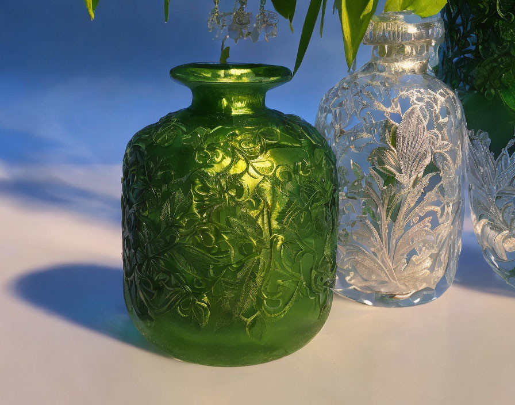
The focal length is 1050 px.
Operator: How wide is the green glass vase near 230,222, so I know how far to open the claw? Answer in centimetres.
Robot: 12.0 centimetres.
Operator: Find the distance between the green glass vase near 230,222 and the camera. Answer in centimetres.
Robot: 59.1 centimetres.
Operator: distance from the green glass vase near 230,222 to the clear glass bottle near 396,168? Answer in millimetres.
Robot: 131 millimetres.
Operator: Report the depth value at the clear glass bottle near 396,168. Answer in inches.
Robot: 26.2 inches.
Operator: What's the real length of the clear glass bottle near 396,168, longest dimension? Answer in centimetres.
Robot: 18.7 centimetres.
